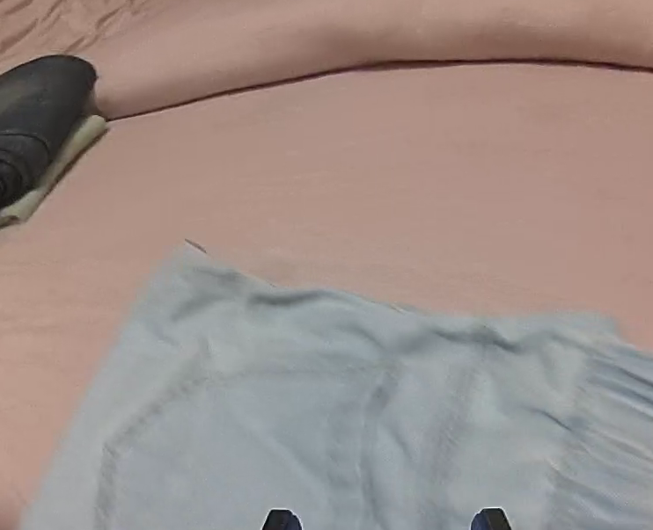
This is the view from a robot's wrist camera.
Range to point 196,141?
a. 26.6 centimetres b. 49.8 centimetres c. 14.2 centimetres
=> b
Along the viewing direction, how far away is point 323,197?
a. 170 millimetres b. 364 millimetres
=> b
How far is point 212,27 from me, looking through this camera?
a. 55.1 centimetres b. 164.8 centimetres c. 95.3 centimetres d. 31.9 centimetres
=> a
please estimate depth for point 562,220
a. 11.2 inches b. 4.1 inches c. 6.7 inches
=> a
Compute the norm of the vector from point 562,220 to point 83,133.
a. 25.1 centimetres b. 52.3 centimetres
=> b
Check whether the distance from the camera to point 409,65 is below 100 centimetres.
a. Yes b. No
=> a
